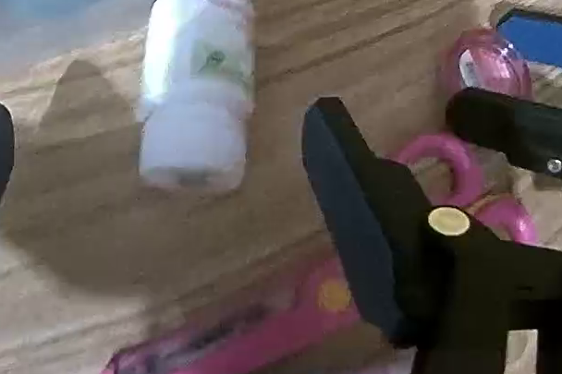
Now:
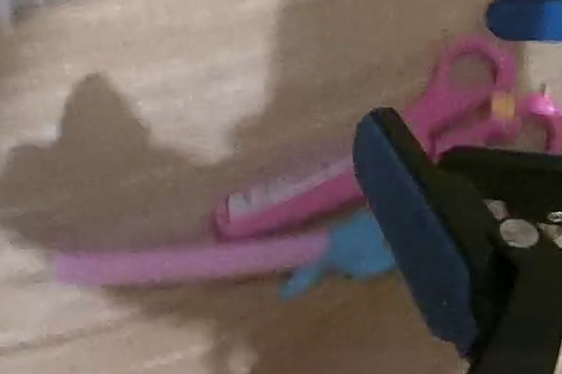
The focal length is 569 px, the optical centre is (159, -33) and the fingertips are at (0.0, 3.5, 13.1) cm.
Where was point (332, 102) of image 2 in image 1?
[250, 238]
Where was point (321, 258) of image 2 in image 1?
out of view
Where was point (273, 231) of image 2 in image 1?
out of view
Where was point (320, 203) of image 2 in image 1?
[227, 369]
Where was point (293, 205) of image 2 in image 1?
[194, 372]
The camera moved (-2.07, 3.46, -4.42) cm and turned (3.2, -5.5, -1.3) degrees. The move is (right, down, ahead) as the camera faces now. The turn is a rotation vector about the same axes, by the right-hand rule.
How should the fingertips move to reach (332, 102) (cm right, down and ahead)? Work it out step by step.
In image 1: (250, 238)
Lens distortion: significant, but it mostly cancels in the depth
Corrected for the turn = (250, 238) rotated by (-3.2, 5.5, 1.3) degrees = (304, 287)
Disparity in y = 287 - 102 = 185 px
Pixels from centre = 287 - (-33) = 320 px
Depth = (focal length × move down - pixels from centre × move ahead) / disparity = (569 × 3.46 - 320 × (-4.42)) / 185 = (1968.74 - (-1414.4)) / 185 = 3383.14 / 185 = 18.3 cm
Right of the camera ≈ 5.8 cm
Down from the camera ≈ 4.6 cm
From the fingertips = (right, down, depth) - fingertips = (5.8, 4.6, 18.3) - (0.0, 3.5, 13.1) = (5.8, 1.1, 5.2) cm
If I closed now, would that point be between the fingertips? no
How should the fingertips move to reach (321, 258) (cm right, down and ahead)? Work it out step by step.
In image 1: out of view, so can't triangulate
Depth ≈ 13.4 cm
Right of the camera ≈ 4.3 cm
Down from the camera ≈ 7.8 cm
From the fingertips = (right, down, depth) - fingertips = (4.3, 7.8, 13.4) - (0.0, 3.5, 13.1) = (4.3, 4.3, 0.3) cm
If I closed now, would that point be between the fingertips? no
